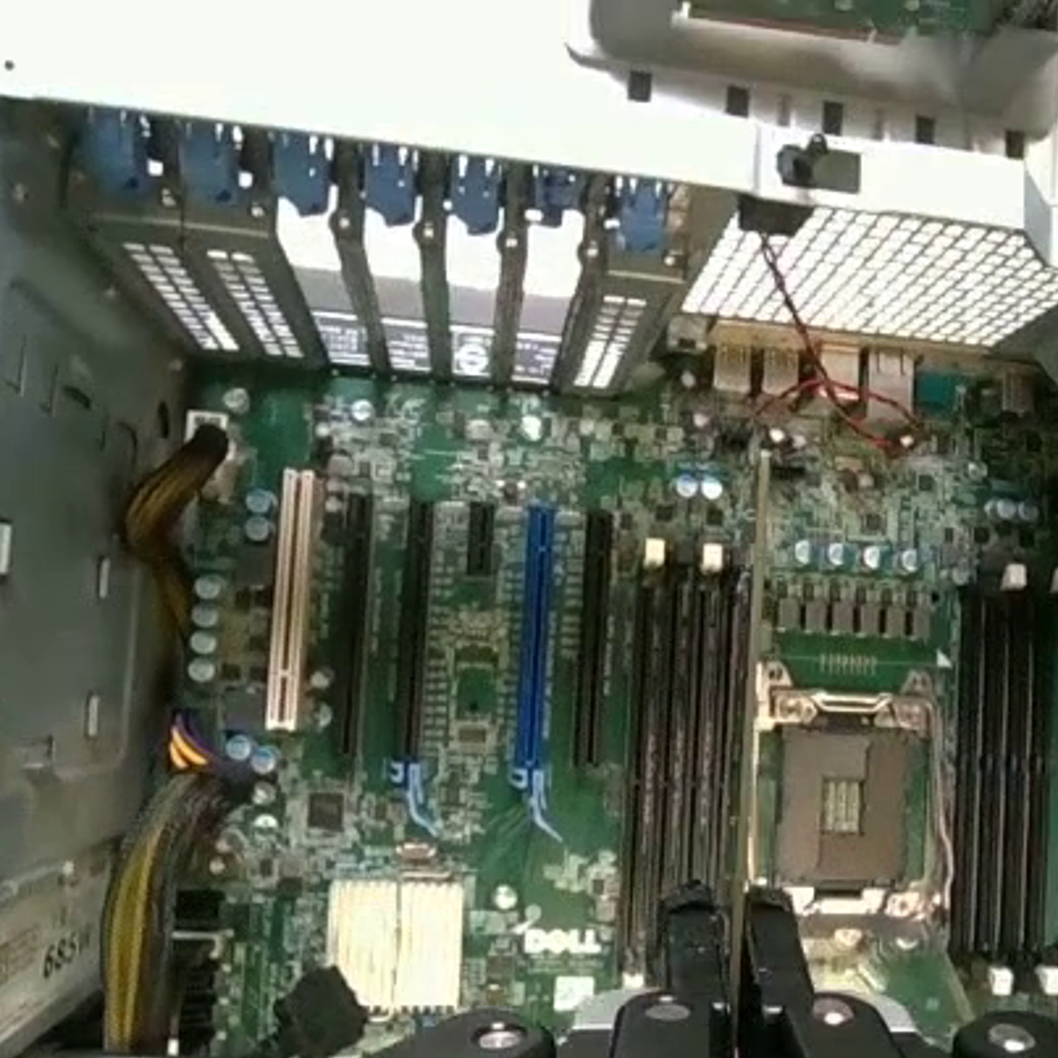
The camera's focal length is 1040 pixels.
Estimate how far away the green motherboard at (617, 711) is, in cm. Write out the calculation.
Real span ≈ 26.9 cm
Edge pixels: (182, 711), (954, 711)
Span in pixels = 954 - 182 = 772 px
Distance = focal length · real span / span in pixels = 1040 · 26.9 / 772 = 36.2 cm
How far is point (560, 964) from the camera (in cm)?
36.0
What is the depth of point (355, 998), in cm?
31.1
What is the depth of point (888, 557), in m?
0.39
